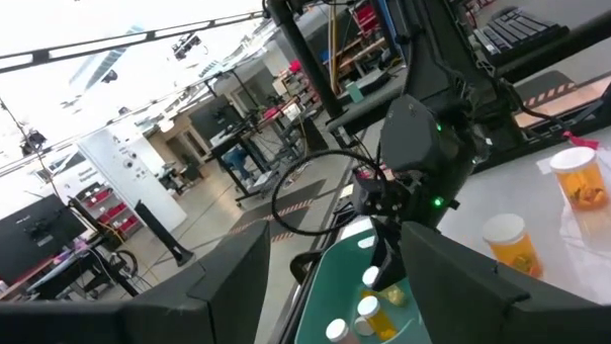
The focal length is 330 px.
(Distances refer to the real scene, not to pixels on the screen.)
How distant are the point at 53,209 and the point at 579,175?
3.254m

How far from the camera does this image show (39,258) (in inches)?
94.65

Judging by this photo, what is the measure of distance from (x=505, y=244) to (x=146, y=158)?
17.752 feet

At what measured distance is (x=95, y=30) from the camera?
367.2cm

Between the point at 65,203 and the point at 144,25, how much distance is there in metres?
2.421

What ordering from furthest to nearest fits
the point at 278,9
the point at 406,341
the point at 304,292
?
the point at 278,9
the point at 304,292
the point at 406,341

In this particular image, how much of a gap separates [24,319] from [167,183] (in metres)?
5.666

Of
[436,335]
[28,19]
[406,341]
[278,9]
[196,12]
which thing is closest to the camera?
[436,335]

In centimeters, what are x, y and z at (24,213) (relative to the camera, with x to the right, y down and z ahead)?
(-210.7, 31.5, 243.9)

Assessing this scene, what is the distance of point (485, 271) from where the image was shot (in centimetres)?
6.9

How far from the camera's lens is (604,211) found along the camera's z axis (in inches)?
14.88

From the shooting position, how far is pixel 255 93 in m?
5.006

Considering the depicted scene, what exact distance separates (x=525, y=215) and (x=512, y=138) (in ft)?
0.553

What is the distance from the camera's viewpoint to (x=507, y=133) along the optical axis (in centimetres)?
55.4

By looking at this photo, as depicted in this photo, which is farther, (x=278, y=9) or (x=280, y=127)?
(x=280, y=127)

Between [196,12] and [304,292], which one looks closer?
[304,292]

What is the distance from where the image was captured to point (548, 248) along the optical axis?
38.0 cm

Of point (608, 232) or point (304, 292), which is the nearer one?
point (608, 232)

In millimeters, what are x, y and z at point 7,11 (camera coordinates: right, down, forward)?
(-2730, -1469, 3022)

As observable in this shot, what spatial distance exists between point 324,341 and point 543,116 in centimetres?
51.0

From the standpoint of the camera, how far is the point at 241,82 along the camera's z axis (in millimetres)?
4955

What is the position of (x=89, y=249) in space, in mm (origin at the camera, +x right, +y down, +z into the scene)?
(-1962, 703, 2951)

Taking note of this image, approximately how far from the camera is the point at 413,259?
3.74 inches
